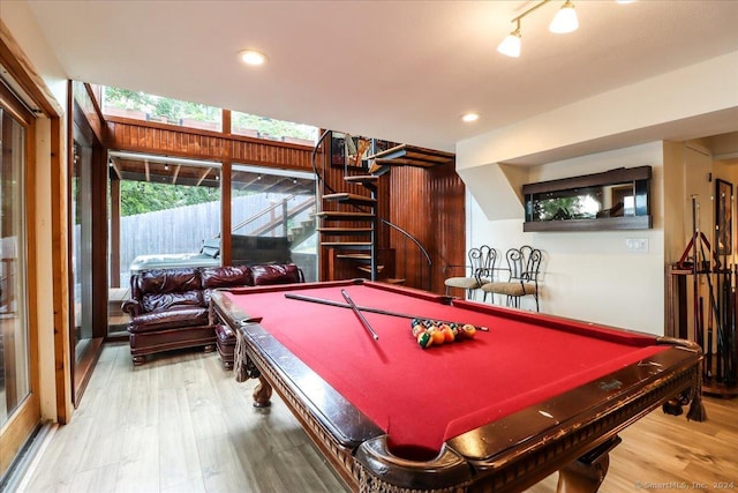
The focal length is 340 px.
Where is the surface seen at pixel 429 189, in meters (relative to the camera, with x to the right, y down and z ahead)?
(1.02, -0.95, 5.80)

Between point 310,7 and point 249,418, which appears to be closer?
point 310,7

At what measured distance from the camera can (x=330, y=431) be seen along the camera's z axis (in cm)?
82

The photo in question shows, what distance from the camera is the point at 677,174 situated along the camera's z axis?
10.7 feet

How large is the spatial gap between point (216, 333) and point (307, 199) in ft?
9.32

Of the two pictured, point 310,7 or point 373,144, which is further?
point 373,144

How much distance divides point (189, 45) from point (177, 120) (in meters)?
3.14

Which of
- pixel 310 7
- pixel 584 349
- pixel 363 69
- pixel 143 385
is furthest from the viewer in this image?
pixel 143 385

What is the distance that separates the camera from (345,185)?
6109 mm

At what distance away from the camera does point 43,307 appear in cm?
226

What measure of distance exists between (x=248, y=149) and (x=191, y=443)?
4183 millimetres

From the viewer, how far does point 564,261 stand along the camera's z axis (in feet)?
12.7

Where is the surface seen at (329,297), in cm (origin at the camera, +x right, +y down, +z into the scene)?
(-32, 41, 280)

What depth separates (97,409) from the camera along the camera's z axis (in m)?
2.63

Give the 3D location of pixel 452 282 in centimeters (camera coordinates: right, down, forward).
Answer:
(111, 47, 457)

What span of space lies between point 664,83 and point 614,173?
38.2 inches

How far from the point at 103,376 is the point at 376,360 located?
10.8ft

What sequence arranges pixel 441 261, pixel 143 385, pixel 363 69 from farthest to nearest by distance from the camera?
pixel 441 261 → pixel 143 385 → pixel 363 69

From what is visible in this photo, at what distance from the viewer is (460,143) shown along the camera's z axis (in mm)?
4207

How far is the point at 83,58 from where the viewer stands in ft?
7.37

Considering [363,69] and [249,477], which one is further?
[363,69]

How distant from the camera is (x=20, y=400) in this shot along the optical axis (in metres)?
2.09

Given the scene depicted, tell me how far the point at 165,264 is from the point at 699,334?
19.9 feet
